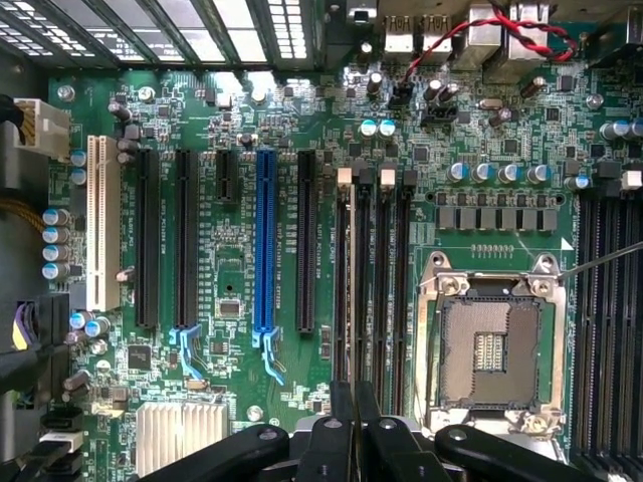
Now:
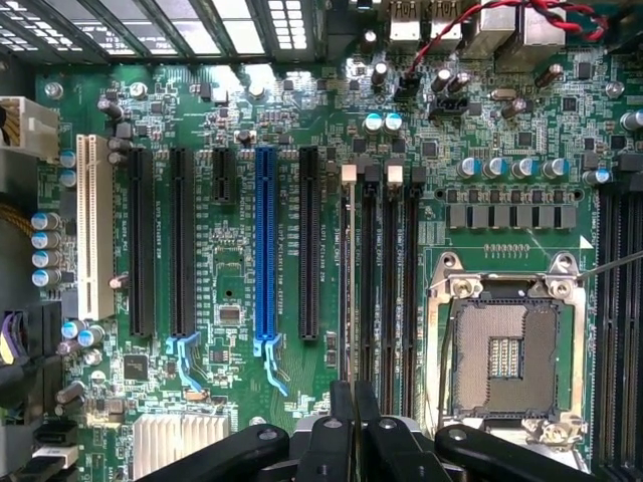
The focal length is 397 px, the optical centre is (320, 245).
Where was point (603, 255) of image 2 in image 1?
[582, 256]
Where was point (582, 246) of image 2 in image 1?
[563, 248]
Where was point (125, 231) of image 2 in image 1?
[131, 227]
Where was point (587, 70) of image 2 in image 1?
[569, 83]
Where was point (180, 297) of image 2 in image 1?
[183, 291]
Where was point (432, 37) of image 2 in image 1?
[424, 50]
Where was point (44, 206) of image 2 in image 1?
[55, 202]
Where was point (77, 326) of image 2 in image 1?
[85, 317]
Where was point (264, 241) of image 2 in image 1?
[264, 239]
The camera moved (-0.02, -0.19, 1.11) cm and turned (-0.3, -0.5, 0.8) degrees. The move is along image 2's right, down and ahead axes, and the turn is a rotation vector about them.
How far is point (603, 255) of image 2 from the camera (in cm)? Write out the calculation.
In image 1: (582, 256)
Lens distortion: small
Corrected for the turn = (582, 256) rotated by (0.3, 0.5, -0.8) degrees = (587, 250)
Shift in x = 587 - 603 = -16 px
Pixels from centre = 587 - 320 = 267 px
Depth = (focal length * move right - pixels from centre * move ahead) / shift = (397 * (-0.02) - 267 * 1.11) / (-16) = (-7.94 - 296.37) / (-16) = -304.31 / (-16) = 19.0 cm
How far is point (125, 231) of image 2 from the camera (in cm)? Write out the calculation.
In image 1: (131, 227)
Lens distortion: small
Corrected for the turn = (131, 227) rotated by (0.3, 0.5, -0.8) degrees = (135, 228)
Shift in x = 135 - 125 = 10 px
Pixels from centre = 135 - 320 = -185 px
Depth = (focal length * move right - pixels from centre * move ahead) / shift = (397 * (-0.02) - (-185) * 1.11) / 10 = (-7.94 - (-205.35)) / 10 = 197.41 / 10 = 19.7 cm
